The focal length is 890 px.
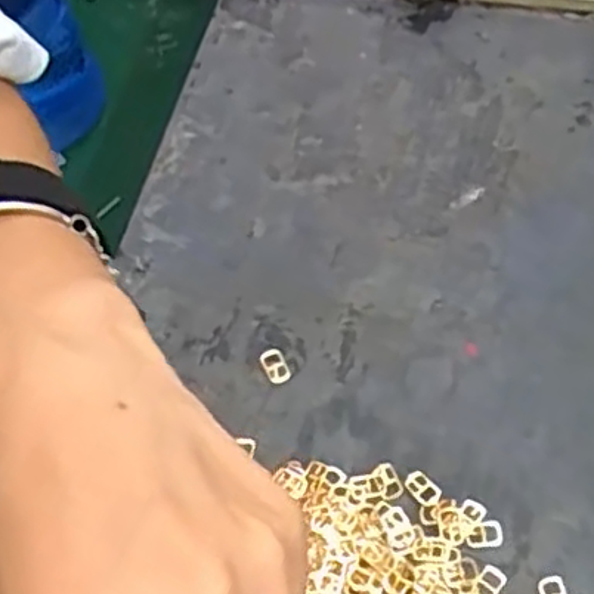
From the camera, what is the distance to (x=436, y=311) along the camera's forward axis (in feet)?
1.607

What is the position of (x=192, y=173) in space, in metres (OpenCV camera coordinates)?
(-0.063, -0.076, 0.555)

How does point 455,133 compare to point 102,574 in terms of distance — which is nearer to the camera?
point 102,574

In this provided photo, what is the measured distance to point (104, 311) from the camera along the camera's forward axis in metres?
0.246

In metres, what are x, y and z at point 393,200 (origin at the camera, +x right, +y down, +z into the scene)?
(0.060, -0.059, 0.537)

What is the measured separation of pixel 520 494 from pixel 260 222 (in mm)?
219

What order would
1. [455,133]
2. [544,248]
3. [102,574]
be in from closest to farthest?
1. [102,574]
2. [544,248]
3. [455,133]

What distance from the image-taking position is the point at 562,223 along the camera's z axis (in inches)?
20.35

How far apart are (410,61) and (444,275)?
6.85 inches

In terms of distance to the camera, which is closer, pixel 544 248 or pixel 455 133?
pixel 544 248

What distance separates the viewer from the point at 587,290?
0.490m

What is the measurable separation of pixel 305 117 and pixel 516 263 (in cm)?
17.3

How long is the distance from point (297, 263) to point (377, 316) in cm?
5.8

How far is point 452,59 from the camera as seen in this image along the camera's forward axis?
1.971 feet

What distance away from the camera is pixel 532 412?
0.451 m

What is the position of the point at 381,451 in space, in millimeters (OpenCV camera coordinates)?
(44, 78, 448)

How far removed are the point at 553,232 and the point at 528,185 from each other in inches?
1.49

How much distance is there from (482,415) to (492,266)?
9.7 cm

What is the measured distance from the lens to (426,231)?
20.58 inches

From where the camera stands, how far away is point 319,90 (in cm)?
59.1

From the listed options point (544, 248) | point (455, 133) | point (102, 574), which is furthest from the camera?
point (455, 133)

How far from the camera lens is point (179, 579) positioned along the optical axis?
18.5 centimetres

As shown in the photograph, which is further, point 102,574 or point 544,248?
point 544,248
